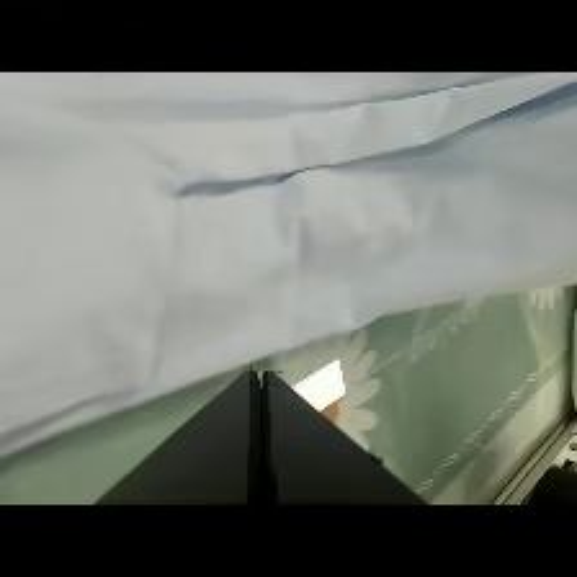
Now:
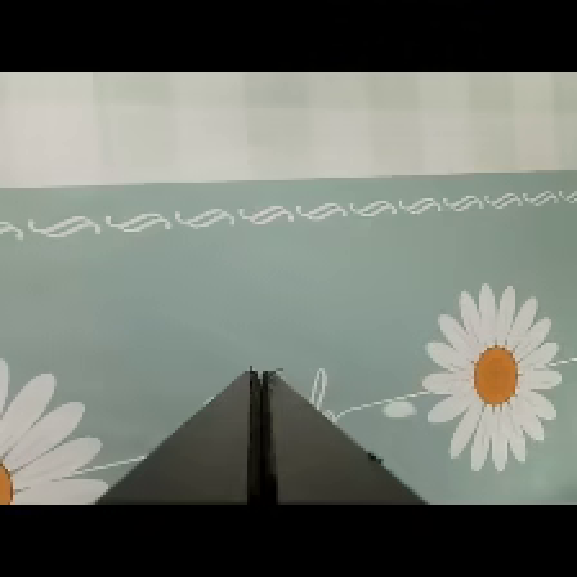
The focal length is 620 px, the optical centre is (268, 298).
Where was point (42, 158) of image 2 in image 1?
out of view
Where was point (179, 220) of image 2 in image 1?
out of view
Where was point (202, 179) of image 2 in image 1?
out of view
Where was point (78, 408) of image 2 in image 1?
out of view
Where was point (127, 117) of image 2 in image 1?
out of view
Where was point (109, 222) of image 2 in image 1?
out of view
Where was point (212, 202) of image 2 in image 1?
out of view
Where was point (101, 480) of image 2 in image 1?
out of view
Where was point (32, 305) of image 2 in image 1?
out of view
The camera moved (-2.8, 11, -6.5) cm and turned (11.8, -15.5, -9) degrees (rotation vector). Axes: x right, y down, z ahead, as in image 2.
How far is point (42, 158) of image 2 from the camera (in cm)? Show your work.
In image 1: out of view, so can't triangulate
Estimated depth ~ 28.6 cm
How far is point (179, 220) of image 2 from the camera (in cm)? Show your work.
In image 1: out of view, so can't triangulate
Estimated depth ~ 31.5 cm
